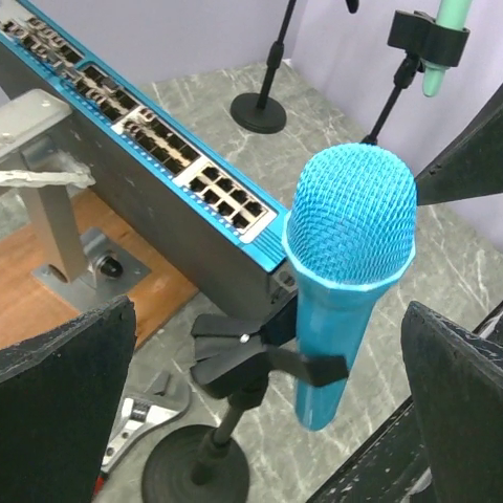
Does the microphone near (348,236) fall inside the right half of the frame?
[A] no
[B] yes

B

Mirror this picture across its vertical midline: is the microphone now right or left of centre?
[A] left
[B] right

A

